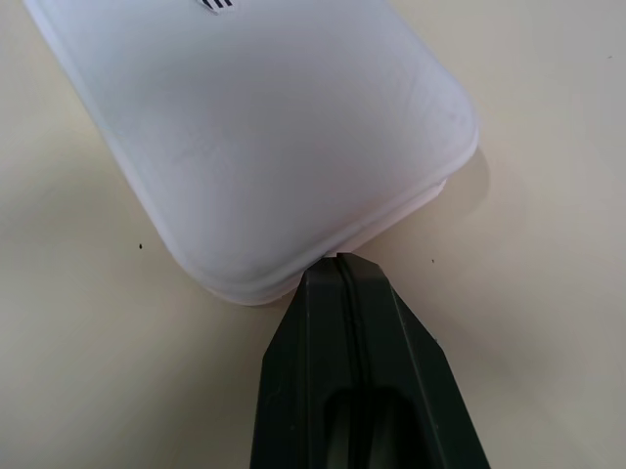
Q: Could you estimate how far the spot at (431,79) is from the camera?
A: The depth is 3.9 inches.
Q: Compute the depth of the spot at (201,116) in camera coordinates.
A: Roughly 3.6 inches.
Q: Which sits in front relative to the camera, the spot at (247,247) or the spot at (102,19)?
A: The spot at (247,247) is closest.
